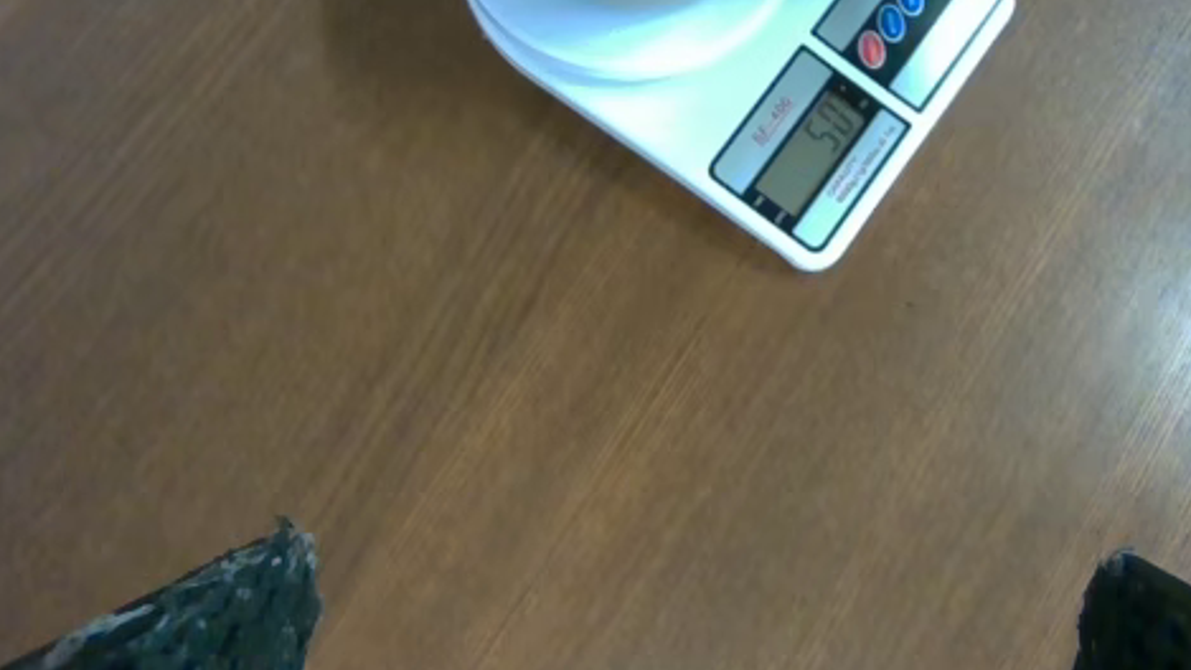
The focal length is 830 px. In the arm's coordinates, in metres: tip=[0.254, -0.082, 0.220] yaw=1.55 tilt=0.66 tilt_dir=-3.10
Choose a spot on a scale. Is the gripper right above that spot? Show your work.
Scale: at (775, 85)
Spot straight below the gripper: (734, 508)
Offset right in the picture ≈ 0.016 m
Offset up in the picture ≈ 0.166 m
Picture right, in the arm's axes = (cos(yaw), sin(yaw)) = (cos(1.55), sin(1.55)) = (0.021, 1.000)
Picture up, in the arm's axes = (-sin(yaw), cos(yaw)) = (-1.000, 0.021)
Move = offset right × picture right + offset up × picture up = 0.016 × (0.021, 1.000) + 0.166 × (-1.000, 0.021) = (-0.166, 0.019) m
Goal = tip + move = (0.254, -0.082) + (-0.166, 0.019) = (0.088, -0.063) m
Length of the move = √((-0.166)² + 0.019²) = 0.167 m
Lined up (within 0.02 m)? 0.167 ≥ 0.02, so no
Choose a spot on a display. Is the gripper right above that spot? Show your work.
Display: at (826, 135)
Spot straight below the gripper: (734, 508)
Offset right in the picture ≈ 0.036 m
Offset up in the picture ≈ 0.147 m
Picture right, in the arm's axes = (cos(yaw), sin(yaw)) = (cos(1.55), sin(1.55)) = (0.021, 1.000)
Picture up, in the arm's axes = (-sin(yaw), cos(yaw)) = (-1.000, 0.021)
Move = offset right × picture right + offset up × picture up = 0.036 × (0.021, 1.000) + 0.147 × (-1.000, 0.021) = (-0.146, 0.039) m
Goal = tip + move = (0.254, -0.082) + (-0.146, 0.039) = (0.108, -0.043) m
Length of the move = √((-0.146)² + 0.039²) = 0.151 m
Lined up (within 0.02 m)? 0.151 ≥ 0.02, so no
